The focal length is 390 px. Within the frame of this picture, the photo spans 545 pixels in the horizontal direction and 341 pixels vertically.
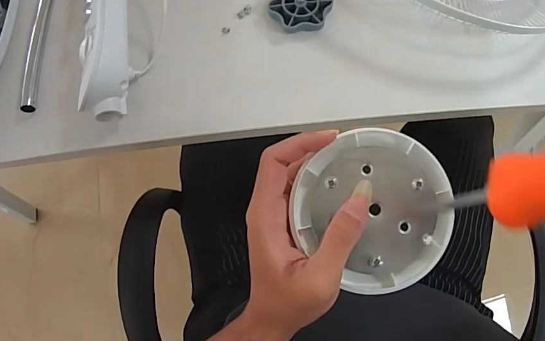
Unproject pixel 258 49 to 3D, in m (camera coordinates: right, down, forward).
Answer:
(-0.019, -0.140, 0.444)

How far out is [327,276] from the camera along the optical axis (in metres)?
0.218

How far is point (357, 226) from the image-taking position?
23.2 centimetres

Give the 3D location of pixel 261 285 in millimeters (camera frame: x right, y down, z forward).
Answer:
(-9, 73, 246)

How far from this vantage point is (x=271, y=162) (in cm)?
24.4

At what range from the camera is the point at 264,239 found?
0.236 metres

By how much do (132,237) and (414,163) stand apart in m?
0.395

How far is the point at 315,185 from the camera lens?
0.248 meters

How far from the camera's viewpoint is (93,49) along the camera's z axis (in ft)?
1.262

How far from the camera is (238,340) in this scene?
273 millimetres

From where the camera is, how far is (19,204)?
3.928ft

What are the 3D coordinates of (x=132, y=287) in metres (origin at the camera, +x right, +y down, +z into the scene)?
(-0.189, 0.152, 0.479)

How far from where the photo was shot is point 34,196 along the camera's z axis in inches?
47.50
